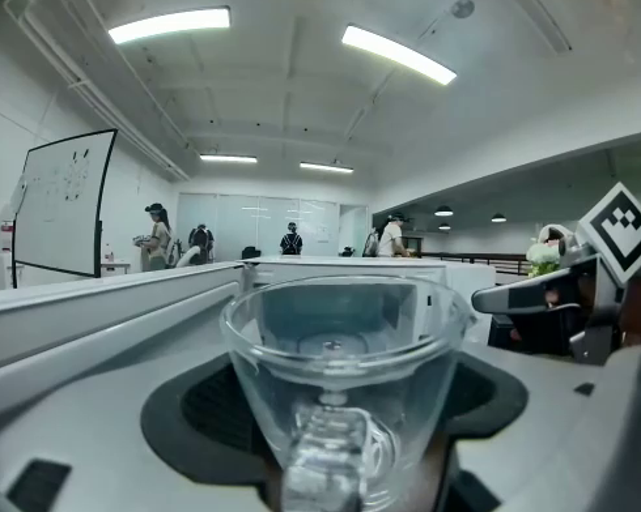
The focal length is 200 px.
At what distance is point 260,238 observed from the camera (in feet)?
16.531

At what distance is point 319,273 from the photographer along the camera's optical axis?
0.307 m

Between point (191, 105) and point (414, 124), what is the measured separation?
476.4 cm

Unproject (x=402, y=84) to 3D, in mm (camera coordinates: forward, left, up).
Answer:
(2439, -1301, 2886)

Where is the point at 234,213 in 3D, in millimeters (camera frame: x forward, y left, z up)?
(4910, 2232, 1076)

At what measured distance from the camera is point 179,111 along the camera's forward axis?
3.210m

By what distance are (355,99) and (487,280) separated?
4117 mm

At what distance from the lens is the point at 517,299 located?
0.122m

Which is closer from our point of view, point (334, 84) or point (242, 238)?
point (334, 84)

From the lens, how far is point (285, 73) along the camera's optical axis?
8.248 feet

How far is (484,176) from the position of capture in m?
2.309

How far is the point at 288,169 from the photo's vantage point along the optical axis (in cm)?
512.7

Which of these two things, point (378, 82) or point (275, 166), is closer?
point (378, 82)

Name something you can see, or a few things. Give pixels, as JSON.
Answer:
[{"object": "cup", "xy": [343, 391]}]

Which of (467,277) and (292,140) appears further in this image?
(292,140)

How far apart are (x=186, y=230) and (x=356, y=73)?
16.940ft

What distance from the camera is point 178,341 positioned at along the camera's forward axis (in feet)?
0.515

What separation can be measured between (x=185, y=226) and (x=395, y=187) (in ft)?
18.148
